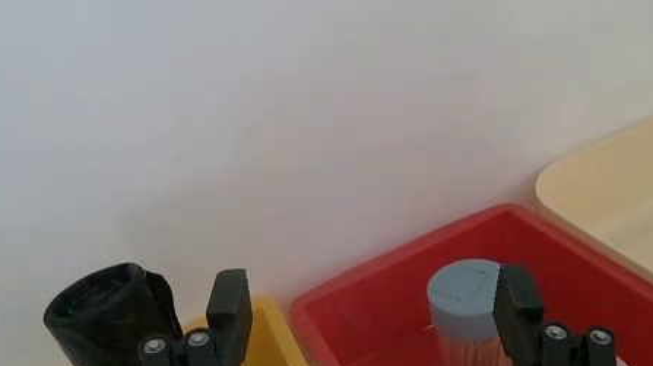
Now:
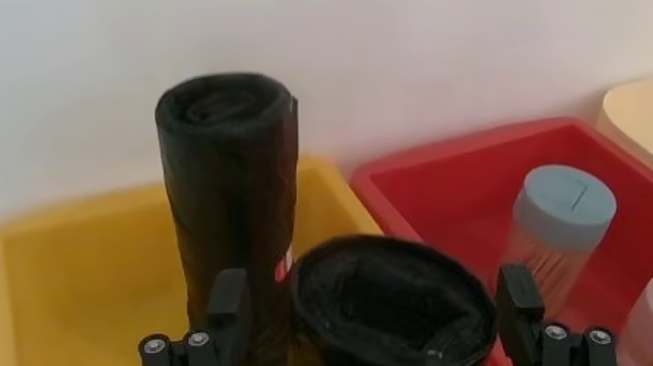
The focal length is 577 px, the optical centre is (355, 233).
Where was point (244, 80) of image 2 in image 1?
[117, 271]
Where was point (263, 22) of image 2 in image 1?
[167, 210]
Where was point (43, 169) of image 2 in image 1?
[30, 359]
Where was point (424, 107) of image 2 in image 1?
[347, 233]
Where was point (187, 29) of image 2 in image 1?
[106, 233]
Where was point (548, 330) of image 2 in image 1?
on the gripper
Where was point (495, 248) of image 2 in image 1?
hidden
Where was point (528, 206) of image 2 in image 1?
[431, 306]
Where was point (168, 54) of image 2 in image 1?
[98, 254]
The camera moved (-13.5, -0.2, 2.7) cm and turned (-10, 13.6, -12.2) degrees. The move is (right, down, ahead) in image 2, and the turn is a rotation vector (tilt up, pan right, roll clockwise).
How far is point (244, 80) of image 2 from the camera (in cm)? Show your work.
Match in image 1: (117, 271)
Lens distortion: small
With the camera's turn undone = (117, 271) rotated by (10, -13.6, 12.2) degrees = (-60, 93)
Shift in x = -60 − 244 = -304 px
Pixels from centre = -60 − 355 = -415 px
Depth = (focal length × move right − pixels from centre × move ahead) ÷ shift = (577 × (-13.5) − (-415) × 2.7) ÷ (-304) = (-7789.5 − (-1120.5)) ÷ (-304) = -6669 ÷ (-304) = 21.9 cm
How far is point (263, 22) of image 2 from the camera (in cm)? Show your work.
Match in image 1: (167, 210)
Lens distortion: small
With the camera's turn undone = (167, 210) rotated by (10, -13.6, 12.2) degrees = (14, 37)
Shift in x = 14 − 263 = -249 px
Pixels from centre = 14 − 355 = -341 px
Depth = (focal length × move right − pixels from centre × move ahead) ÷ shift = (577 × (-13.5) − (-341) × 2.7) ÷ (-249) = (-7789.5 − (-920.7)) ÷ (-249) = -6868.8 ÷ (-249) = 27.6 cm
